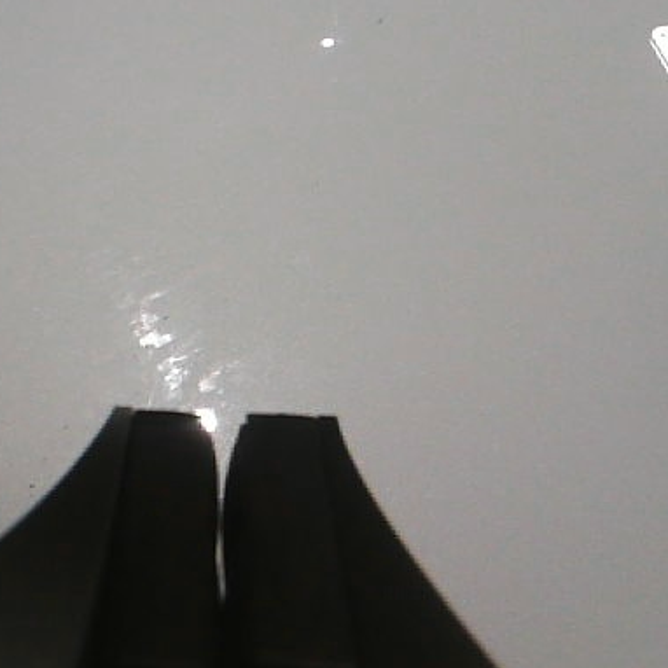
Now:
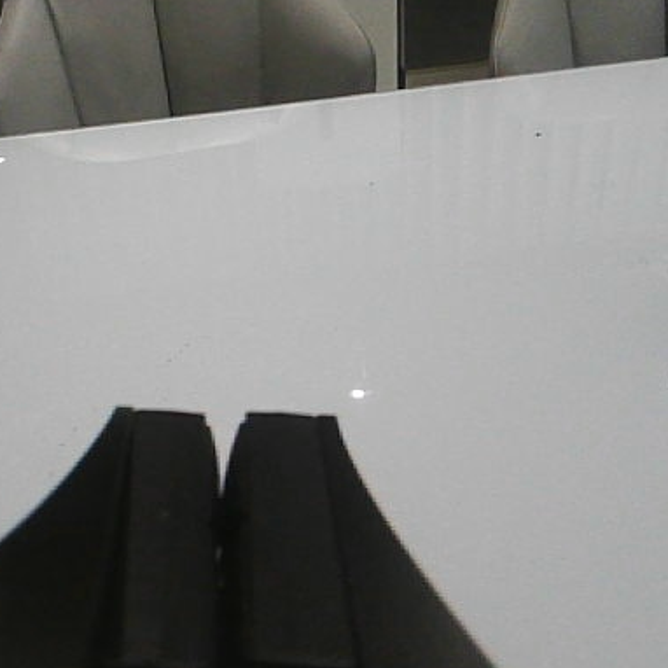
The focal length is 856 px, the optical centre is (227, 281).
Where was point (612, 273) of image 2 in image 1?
out of view
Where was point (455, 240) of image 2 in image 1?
[484, 136]
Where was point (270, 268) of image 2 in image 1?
[262, 177]
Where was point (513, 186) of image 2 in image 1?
[556, 33]
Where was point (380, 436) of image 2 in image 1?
[395, 482]
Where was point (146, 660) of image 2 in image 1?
on the gripper
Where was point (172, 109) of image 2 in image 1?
out of view
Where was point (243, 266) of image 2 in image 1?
[230, 172]
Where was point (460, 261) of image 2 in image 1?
[489, 177]
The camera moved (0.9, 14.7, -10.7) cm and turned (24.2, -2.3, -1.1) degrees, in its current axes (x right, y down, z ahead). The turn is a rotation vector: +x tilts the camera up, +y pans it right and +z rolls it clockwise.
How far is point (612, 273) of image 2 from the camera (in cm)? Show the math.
Match in image 1: out of view, so can't triangulate
Estimated depth ≈ 49.4 cm
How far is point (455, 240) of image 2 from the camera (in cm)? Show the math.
Match in image 1: (484, 136)
Lens distortion: small
Corrected for the turn = (484, 136) rotated by (-24.2, 2.3, 1.1) degrees = (527, 510)
Parallax in y = 510 - 240 = 270 px
Pixels from centre = 510 - 281 = 229 px
Depth = (focal length × move down - pixels from centre × move ahead) / parallax = (856 × 14.7 - 229 × (-10.7)) / 270 = (12583.2 - (-2450.3)) / 270 = 15033.5 / 270 = 55.7 cm
